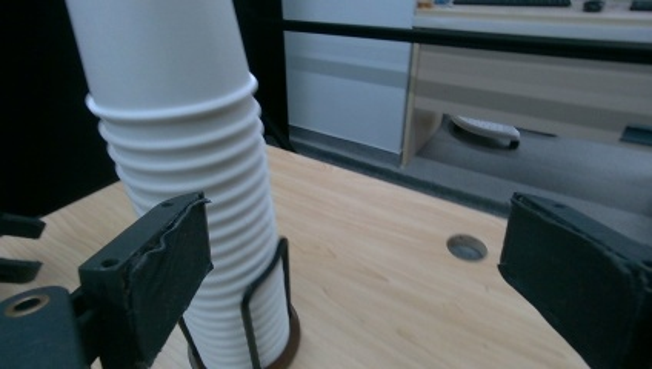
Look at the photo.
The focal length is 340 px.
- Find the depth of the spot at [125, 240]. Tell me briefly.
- Approximately 0.2 ft.
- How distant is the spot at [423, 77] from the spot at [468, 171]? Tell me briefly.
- Roughly 1.8 ft in a straight line.
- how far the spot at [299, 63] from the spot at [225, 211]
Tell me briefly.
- 5.7 ft or so.
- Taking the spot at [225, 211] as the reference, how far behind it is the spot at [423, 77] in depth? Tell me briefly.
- 4.3 ft farther.
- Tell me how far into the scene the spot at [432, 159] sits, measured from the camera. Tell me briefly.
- Approximately 6.0 ft.
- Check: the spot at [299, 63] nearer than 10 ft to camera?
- yes
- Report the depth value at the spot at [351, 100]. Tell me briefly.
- I'd say 5.7 ft.
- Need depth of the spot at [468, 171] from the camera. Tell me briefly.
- Close to 5.6 ft.
